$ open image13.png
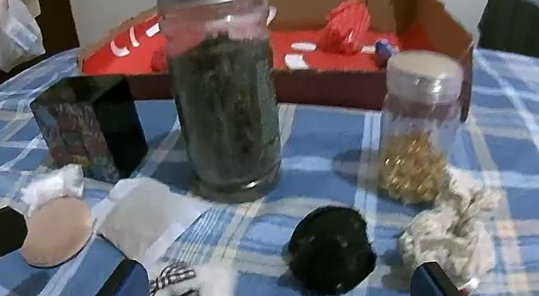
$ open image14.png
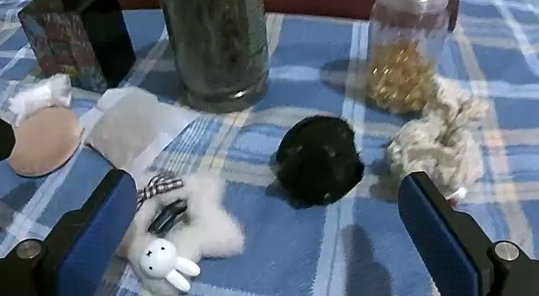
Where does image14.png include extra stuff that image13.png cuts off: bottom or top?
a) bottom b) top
a

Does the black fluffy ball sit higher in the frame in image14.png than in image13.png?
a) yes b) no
a

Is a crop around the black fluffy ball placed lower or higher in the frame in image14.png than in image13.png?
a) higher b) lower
a

